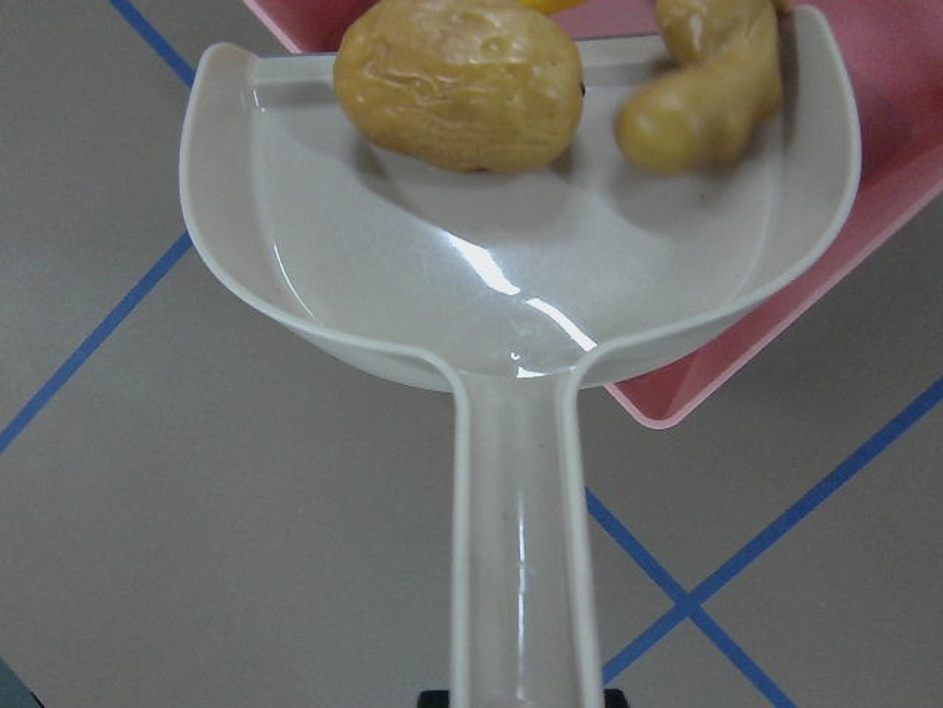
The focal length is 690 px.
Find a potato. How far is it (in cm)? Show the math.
Pixel: (460, 84)
Edges: (335, 86), (581, 86)
Size in the image = 581 - 335 = 246 px
Real size ≈ 7.8 cm
Distance from the camera = focal length · real size / size in the image = 690 · 7.8 / 246 = 21.9 cm
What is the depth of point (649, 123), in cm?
21.6
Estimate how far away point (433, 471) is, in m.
0.436
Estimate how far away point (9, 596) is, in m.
0.481
